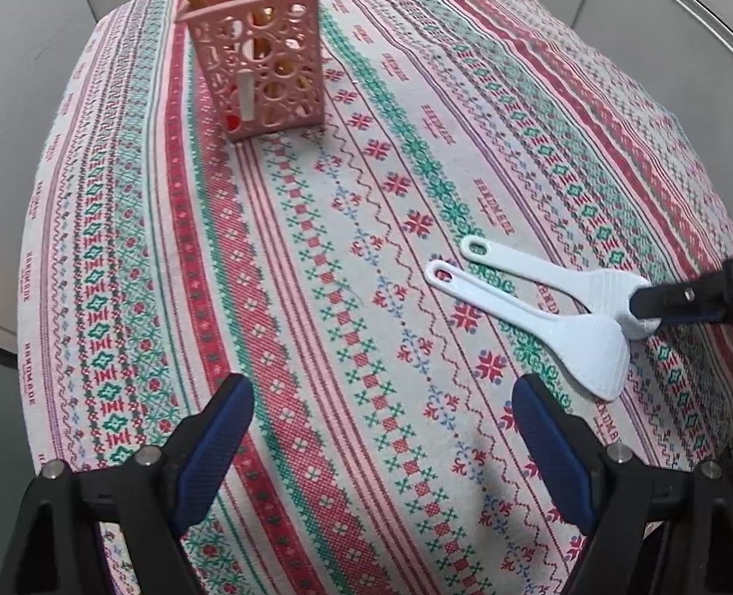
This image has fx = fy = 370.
**Question:** Can you tell how far pixel (139, 146) is from the camera?
A) 0.308 m
B) 0.142 m
C) 0.209 m
**Answer:** C

**Question:** checking depth order, pixel (338, 590) or pixel (66, 307) nearer the camera?
A) pixel (66, 307)
B) pixel (338, 590)
**Answer:** B

**Question:** Please report how much more distance separates the camera from pixel (505, 3) than from pixel (274, 193).
A) 0.102 m
B) 0.180 m
**Answer:** A

**Question:** Which has the larger distance to the camera, pixel (631, 363) or pixel (397, 566)?
A) pixel (397, 566)
B) pixel (631, 363)
**Answer:** B

**Question:** Can you estimate how far pixel (631, 363) is from pixel (139, 146)?
A) 0.343 m
B) 0.683 m
C) 0.243 m
D) 0.484 m
**Answer:** A

**Question:** Next, the distance between pixel (274, 193) and pixel (338, 590).
A) 0.405 m
B) 0.805 m
C) 0.204 m
D) 0.103 m
**Answer:** C

